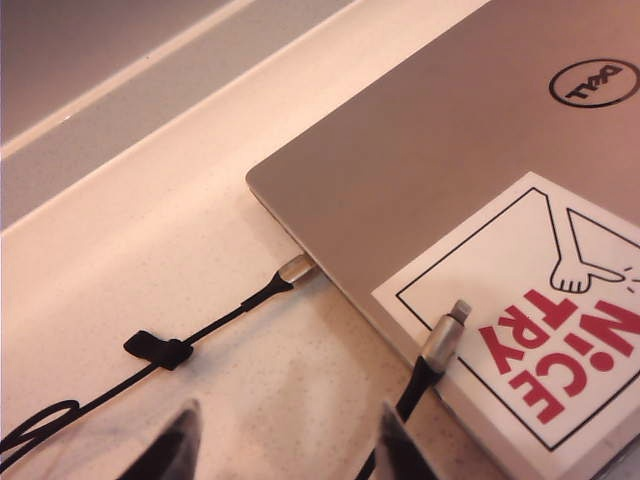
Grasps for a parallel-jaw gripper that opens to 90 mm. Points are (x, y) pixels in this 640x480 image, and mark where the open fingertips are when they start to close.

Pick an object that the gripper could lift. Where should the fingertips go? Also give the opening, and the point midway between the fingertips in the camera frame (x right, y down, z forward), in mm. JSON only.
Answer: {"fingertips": [[402, 336], [483, 375]], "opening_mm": 32, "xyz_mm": [40, 40, 161]}

